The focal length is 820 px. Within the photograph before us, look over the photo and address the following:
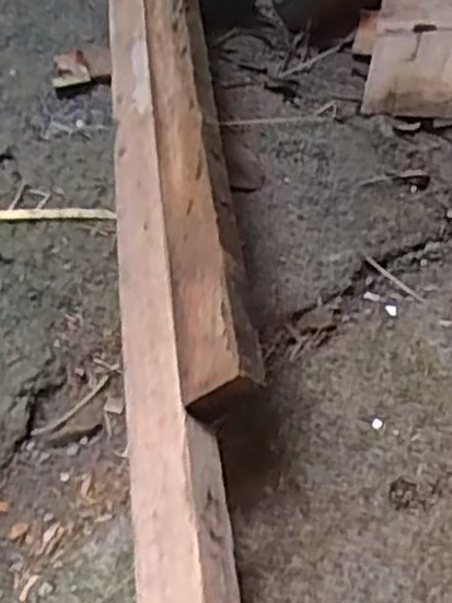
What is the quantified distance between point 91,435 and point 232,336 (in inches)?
8.31

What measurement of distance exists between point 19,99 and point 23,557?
605 millimetres

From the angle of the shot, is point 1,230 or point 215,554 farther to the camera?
point 1,230

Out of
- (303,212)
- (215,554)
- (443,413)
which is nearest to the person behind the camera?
(215,554)

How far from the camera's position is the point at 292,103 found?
103.7 cm

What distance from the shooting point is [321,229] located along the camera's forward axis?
2.957 feet

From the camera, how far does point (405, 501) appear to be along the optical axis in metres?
0.69

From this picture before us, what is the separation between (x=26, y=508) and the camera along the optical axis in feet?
2.44

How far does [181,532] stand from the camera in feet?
1.95

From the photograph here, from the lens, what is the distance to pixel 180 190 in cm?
80.2

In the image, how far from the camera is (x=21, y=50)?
3.725 ft

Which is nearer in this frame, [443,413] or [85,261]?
[443,413]

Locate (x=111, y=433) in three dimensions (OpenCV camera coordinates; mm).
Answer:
(-107, 124, 792)

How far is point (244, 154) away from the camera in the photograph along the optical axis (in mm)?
986

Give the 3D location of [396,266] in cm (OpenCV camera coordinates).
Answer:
(18.3, -3.8, 87.1)

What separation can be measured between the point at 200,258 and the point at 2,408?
243 mm

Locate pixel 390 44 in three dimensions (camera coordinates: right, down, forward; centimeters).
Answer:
(21.2, -33.2, 104.0)

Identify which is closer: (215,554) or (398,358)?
(215,554)

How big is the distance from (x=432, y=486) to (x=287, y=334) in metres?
0.21

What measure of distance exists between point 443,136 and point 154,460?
56.3cm

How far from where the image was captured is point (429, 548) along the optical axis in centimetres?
66.1

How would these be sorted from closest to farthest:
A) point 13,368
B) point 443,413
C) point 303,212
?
point 443,413 < point 13,368 < point 303,212

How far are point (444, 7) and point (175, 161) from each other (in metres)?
0.46
